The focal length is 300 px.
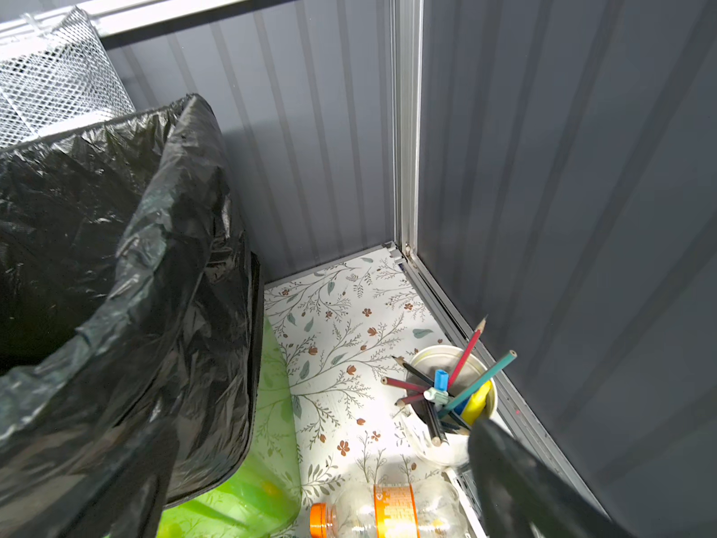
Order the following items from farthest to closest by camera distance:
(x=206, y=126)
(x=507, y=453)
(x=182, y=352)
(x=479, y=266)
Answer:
(x=479, y=266)
(x=206, y=126)
(x=182, y=352)
(x=507, y=453)

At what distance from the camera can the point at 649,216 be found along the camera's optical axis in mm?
241

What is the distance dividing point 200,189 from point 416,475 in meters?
0.395

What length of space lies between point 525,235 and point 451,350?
0.148 meters

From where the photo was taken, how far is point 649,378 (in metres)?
0.282

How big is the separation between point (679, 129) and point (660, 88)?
27 mm

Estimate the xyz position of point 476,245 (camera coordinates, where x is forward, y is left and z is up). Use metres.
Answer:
(0.460, -0.167, 0.033)

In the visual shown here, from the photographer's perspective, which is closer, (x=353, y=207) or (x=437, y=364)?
(x=437, y=364)

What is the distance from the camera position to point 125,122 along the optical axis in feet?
0.855

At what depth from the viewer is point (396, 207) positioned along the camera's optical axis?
63.8cm

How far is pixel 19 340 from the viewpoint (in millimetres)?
291

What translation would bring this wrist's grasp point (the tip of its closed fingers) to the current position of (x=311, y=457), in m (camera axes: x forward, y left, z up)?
(0.310, 0.054, -0.190)

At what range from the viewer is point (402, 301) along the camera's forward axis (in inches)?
22.20

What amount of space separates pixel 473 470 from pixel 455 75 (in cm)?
41.3

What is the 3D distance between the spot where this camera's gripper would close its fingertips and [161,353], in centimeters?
6.4

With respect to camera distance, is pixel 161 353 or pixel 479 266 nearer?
pixel 161 353

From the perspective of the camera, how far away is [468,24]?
0.342 meters

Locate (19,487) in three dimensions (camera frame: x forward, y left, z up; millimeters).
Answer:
(78, 99, -60)

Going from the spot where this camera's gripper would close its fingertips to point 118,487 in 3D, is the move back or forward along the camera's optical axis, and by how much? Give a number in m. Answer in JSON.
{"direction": "back", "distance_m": 0.034}

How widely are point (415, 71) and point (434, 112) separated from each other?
67 mm

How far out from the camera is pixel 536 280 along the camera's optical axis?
36.8 centimetres

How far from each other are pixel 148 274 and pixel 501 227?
0.390 metres

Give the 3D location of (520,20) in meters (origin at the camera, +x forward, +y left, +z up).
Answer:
(0.283, -0.142, 0.208)

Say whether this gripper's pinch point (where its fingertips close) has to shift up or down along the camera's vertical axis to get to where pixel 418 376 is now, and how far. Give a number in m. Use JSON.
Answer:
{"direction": "down", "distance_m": 0.065}

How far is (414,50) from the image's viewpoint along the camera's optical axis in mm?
441

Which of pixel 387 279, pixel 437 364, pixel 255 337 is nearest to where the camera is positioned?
pixel 255 337
